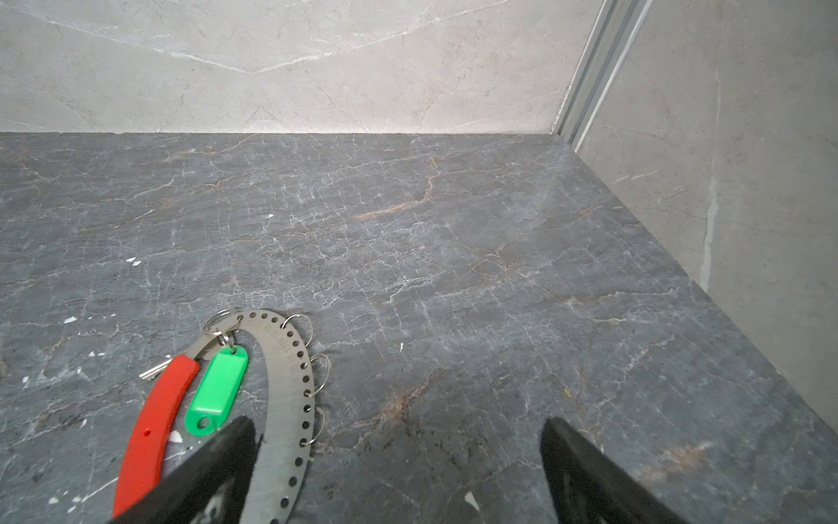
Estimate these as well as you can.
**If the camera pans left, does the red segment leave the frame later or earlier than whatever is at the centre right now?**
later

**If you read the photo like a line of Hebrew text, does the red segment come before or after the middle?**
after

